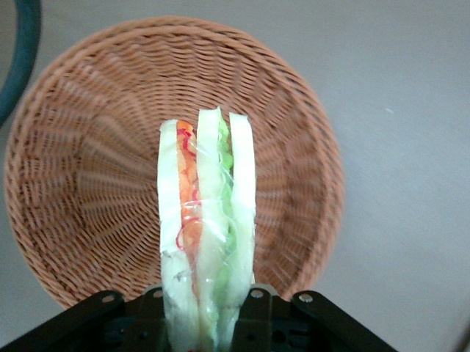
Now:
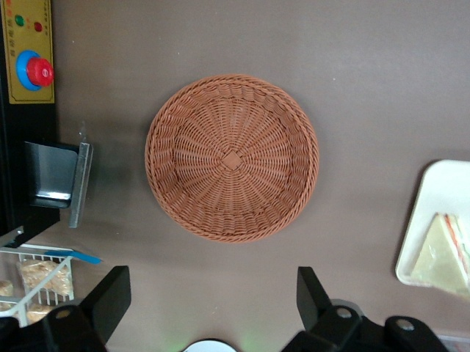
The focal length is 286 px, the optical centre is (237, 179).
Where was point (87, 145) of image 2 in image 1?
out of view
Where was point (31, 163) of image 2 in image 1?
out of view
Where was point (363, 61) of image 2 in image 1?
[443, 98]
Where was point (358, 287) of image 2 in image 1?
out of view
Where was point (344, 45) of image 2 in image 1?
[422, 61]
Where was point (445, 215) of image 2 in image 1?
out of view
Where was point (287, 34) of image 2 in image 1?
[337, 12]
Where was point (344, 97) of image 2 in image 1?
[398, 145]
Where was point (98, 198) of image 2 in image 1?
out of view
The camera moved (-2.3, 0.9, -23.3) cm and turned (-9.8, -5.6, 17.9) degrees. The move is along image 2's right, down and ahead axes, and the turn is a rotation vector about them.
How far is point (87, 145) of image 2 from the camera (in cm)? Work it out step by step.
Same point in image 1: out of view, so can't triangulate
Depth ≈ 45.6 cm
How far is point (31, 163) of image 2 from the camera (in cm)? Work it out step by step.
Same point in image 1: out of view, so can't triangulate
Depth ≈ 46.3 cm
